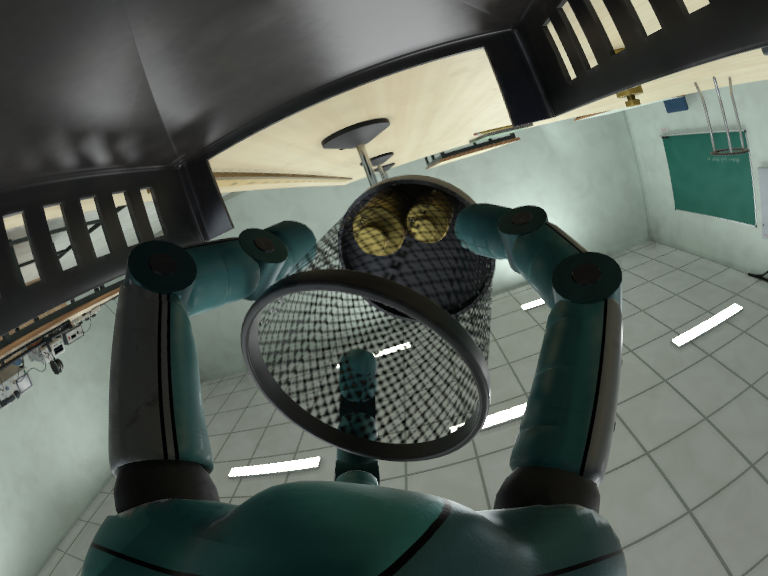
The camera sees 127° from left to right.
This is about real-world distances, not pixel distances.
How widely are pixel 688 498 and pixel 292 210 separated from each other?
241.31 inches

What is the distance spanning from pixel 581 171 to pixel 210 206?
6379 millimetres

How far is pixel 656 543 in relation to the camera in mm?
1246

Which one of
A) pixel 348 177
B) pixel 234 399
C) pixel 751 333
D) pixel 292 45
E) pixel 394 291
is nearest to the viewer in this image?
pixel 394 291

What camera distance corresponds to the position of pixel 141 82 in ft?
0.294

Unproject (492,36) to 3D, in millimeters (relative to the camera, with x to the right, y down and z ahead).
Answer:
(64, -149, 162)

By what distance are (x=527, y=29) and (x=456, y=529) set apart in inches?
8.58

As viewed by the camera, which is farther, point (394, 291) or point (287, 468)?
point (287, 468)

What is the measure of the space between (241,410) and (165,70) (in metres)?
5.691

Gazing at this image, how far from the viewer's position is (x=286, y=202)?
5.528 m

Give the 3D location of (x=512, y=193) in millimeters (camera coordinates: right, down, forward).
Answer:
(2123, -1561, 5333)

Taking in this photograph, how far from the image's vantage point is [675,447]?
5.871ft

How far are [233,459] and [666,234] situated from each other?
7801 mm

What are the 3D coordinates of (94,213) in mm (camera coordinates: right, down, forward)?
(-2838, -730, 2523)

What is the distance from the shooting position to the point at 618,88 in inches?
3.89

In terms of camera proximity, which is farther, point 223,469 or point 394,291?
point 223,469

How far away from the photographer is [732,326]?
2.445 metres

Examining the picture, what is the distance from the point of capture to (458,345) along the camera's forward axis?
81mm

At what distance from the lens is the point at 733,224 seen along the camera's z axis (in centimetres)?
306.9

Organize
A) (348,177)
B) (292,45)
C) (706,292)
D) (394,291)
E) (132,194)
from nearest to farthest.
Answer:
1. (394,291)
2. (292,45)
3. (132,194)
4. (348,177)
5. (706,292)

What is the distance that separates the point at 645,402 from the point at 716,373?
850 mm

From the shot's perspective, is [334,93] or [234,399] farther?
[234,399]

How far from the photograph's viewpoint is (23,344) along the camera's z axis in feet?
4.047
